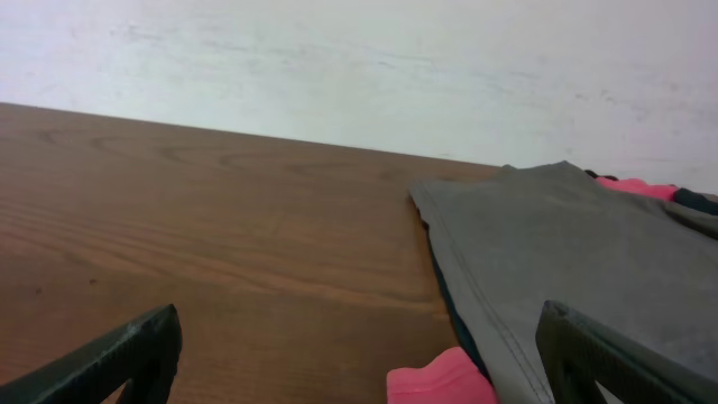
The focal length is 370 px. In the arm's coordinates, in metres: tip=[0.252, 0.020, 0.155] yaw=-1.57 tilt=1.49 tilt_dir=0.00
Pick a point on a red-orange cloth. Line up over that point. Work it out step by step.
Red-orange cloth: at (447, 382)
Spot straight below the gripper: below the image
Gap right in the image ≈ 0.069 m
Gap up in the image ≈ 0.087 m
Image right, in the arm's axes = (cos(yaw), sin(yaw)) = (cos(-1.57), sin(-1.57)) = (0.001, -1.000)
Image up, in the arm's axes = (-sin(yaw), cos(yaw)) = (1.000, 0.001)
Move = gap right * image right + gap up * image up = 0.069 * (0.001, -1.000) + 0.087 * (1.000, 0.001) = (0.087, -0.069) m
New position = tip + move = (0.252, 0.020) + (0.087, -0.069) = (0.339, -0.049) m
Distance to move = sqrt(0.087^2 + (-0.069)^2) = 0.111 m
Lined up to begin with (within 0.02 m)? 0.111 >= 0.02, so no
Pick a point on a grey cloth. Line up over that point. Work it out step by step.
Grey cloth: at (542, 236)
Spot straight below the gripper: below the image
Gap right in the image ≈ 0.201 m
Gap up in the image ≈ 0.250 m
Image right, in the arm's axes = (cos(yaw), sin(yaw)) = (cos(-1.57), sin(-1.57)) = (0.001, -1.000)
Image up, in the arm's axes = (-sin(yaw), cos(yaw)) = (1.000, 0.001)
Move = gap right * image right + gap up * image up = 0.201 * (0.001, -1.000) + 0.250 * (1.000, 0.001) = (0.250, -0.201) m
New position = tip + move = (0.252, 0.020) + (0.250, -0.201) = (0.502, -0.181) m
Distance to move = sqrt(0.250^2 + (-0.201)^2) = 0.321 m
Lined up to begin with (within 0.02 m)? 0.321 >= 0.02, so no
